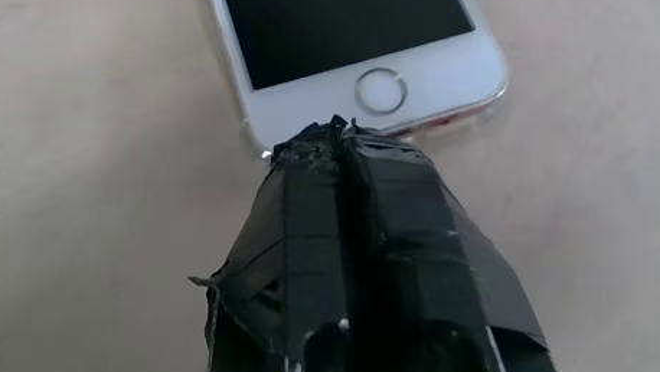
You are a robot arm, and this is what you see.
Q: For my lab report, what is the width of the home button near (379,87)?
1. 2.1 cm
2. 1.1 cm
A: 2
